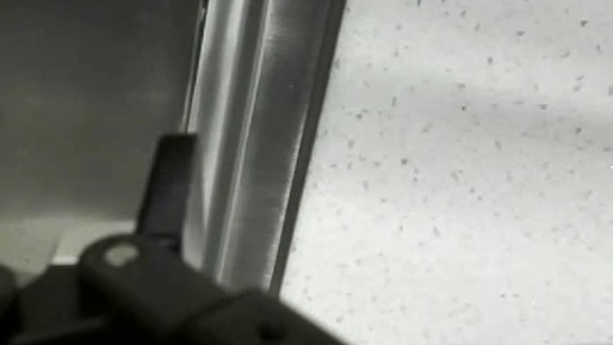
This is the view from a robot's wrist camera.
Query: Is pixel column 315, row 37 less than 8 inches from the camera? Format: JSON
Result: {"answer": false}
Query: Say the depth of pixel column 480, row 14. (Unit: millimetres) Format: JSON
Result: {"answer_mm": 332}
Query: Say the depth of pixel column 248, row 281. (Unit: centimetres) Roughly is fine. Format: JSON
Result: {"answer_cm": 38}
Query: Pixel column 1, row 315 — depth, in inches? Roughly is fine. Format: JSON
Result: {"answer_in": 4}
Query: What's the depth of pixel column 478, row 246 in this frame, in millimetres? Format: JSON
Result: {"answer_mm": 384}
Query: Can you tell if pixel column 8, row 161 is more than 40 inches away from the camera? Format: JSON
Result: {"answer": false}
